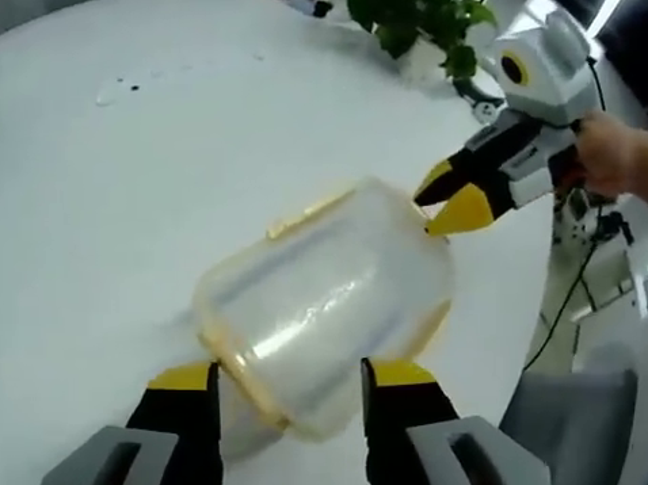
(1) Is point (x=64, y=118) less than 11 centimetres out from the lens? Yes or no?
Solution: no
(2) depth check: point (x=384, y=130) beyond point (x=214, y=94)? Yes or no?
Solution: yes
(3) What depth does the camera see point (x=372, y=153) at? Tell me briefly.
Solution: Depth: 35.6 centimetres.
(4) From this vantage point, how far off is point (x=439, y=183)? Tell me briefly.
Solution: The camera is 22.6 centimetres from point (x=439, y=183).
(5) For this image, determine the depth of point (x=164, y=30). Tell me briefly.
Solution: Estimated at 35.8 centimetres.
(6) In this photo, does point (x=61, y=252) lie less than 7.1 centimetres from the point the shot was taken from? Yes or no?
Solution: no
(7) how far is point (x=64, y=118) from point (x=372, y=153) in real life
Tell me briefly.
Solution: Estimated: 39.1 centimetres.
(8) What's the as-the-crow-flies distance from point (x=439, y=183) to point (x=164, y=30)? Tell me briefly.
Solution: That's roughly 52.6 centimetres.
